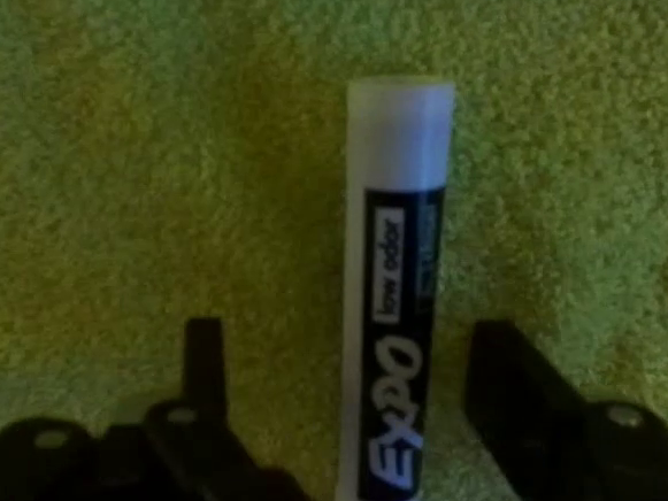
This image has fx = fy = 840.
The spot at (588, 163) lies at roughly 16.1 centimeters from the camera.
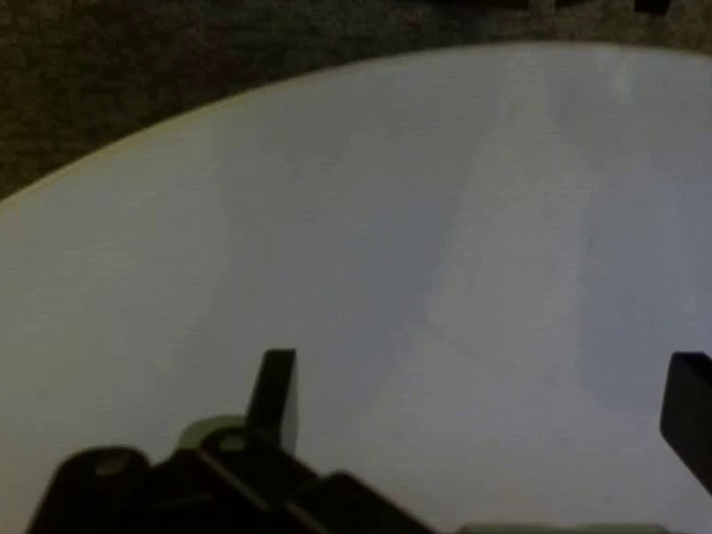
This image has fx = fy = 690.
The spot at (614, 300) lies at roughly 45.7 centimeters from the camera.
